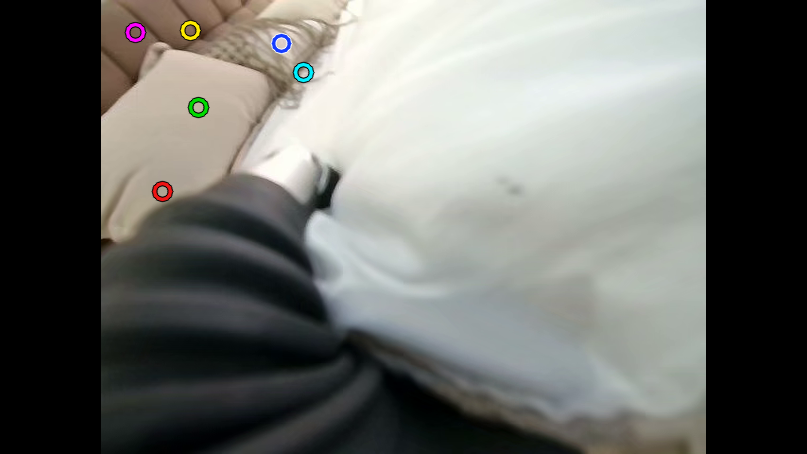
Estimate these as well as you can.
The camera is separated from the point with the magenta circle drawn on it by 33 inches.
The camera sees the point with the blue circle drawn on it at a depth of 35 inches.
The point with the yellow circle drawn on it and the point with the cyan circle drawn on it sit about 20 inches from each other.
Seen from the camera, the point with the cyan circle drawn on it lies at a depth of 35 inches.
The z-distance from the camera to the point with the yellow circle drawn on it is 40 inches.
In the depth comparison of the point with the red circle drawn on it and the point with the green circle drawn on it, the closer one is the point with the red circle drawn on it.
